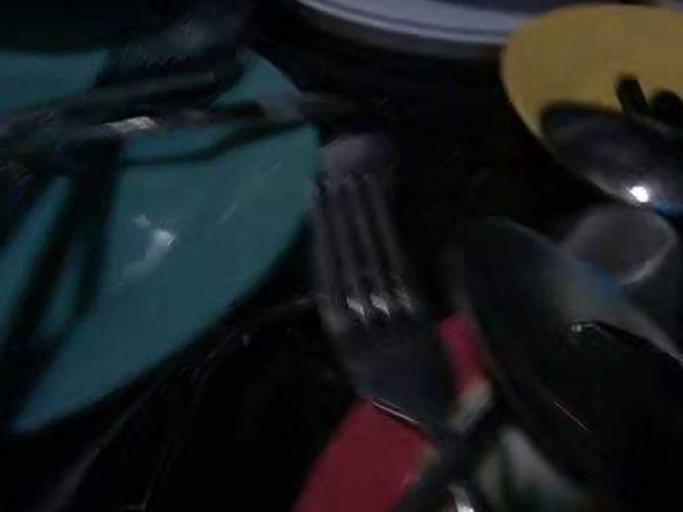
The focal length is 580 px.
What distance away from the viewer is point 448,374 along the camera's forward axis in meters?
0.11

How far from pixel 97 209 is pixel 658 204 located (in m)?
0.16

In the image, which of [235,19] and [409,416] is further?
[235,19]

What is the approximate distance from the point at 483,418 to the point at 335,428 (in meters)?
0.03

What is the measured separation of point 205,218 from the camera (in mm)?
177

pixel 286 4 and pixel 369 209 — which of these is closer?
pixel 369 209

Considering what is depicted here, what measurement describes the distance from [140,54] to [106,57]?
1.7 centimetres

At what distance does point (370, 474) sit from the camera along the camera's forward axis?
0.10 meters

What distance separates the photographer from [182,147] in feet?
0.68

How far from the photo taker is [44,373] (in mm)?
132

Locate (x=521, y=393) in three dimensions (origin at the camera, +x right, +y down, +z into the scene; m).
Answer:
(0.030, 0.023, 0.095)

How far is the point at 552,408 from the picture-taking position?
3.56 inches

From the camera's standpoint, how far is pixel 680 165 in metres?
0.15

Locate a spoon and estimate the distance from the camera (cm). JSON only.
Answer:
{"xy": [635, 168], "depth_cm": 15.3}

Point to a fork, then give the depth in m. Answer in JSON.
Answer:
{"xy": [374, 302], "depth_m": 0.122}

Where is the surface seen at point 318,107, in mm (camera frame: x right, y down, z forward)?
(-8, -54, 210)

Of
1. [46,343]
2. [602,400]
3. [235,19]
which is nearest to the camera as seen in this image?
[602,400]

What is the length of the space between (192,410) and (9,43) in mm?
233

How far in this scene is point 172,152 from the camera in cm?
20.4
